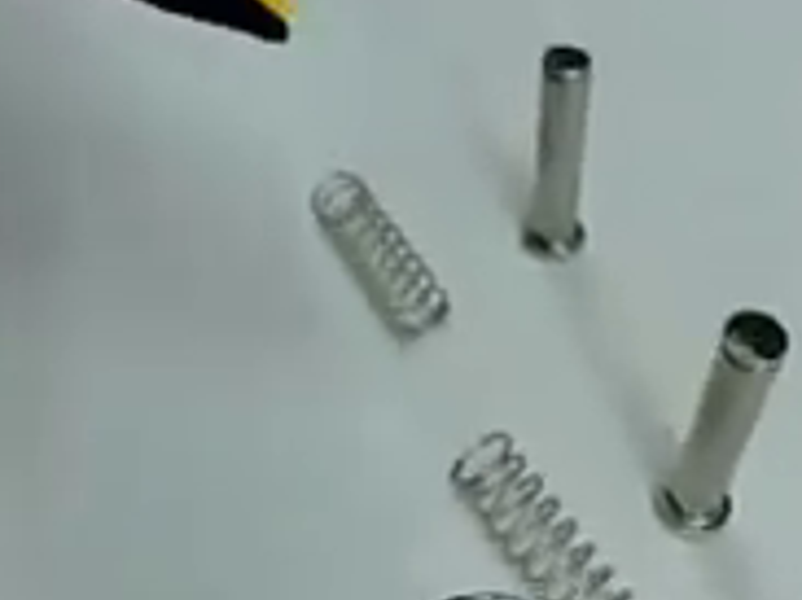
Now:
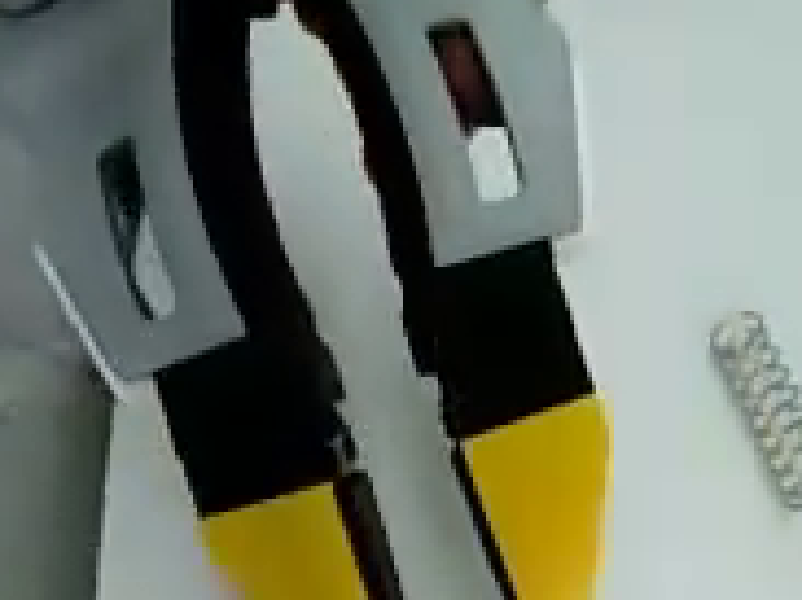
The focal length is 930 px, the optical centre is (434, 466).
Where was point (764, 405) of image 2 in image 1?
[372, 256]
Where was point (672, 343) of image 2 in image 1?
[279, 232]
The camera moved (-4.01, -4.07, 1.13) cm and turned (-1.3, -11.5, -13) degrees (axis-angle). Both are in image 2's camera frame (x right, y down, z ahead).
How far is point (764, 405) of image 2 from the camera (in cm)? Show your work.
Same point in image 1: (372, 256)
Lens distortion: too large to triangulate
Depth by eye ≈ 22.4 cm
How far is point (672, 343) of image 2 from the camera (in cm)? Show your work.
Same point in image 1: (279, 232)
Lens distortion: too large to triangulate
Depth by eye ≈ 24.0 cm
